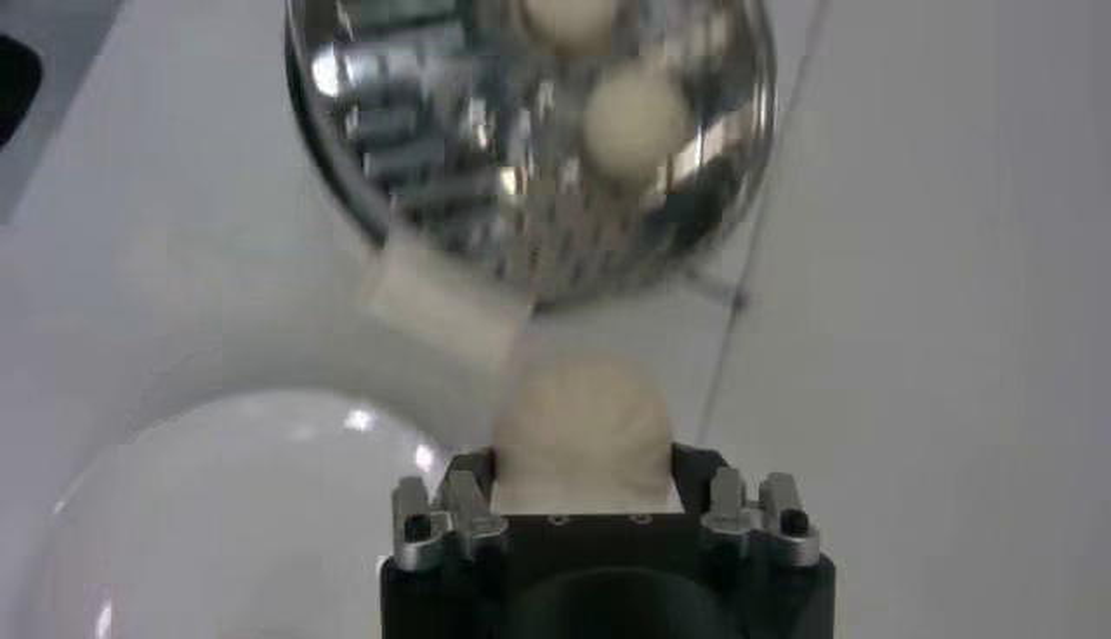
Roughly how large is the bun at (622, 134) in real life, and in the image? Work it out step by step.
Actual size ≈ 7.0 cm
Edges: (595, 167), (669, 81)
Apparent size = √((669 − 595)² + (167 − 81)²) = 113 px
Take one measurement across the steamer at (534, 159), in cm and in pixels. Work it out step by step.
Actual size ≈ 26.4 cm
Edges: (315, 159), (768, 159)
Apparent size = 768 − 315 = 453 px
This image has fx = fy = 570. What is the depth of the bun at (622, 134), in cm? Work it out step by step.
Distance from the camera = focal length × actual size / apparent size = 570 × 7.0 / 113 = 35.3 cm
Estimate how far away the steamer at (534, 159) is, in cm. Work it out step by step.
Distance from the camera = focal length × actual size / apparent size = 570 × 26.4 / 453 = 33.2 cm
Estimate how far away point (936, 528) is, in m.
0.720
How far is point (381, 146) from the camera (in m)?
0.338
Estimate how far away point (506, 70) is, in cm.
37.1
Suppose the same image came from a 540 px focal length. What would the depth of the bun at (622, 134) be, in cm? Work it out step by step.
Distance from the camera = focal length × actual size / apparent size = 540 × 7.0 / 113 = 33.5 cm
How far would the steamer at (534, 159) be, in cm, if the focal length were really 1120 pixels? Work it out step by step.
Distance from the camera = focal length × actual size / apparent size = 1120 × 26.4 / 453 = 65.3 cm
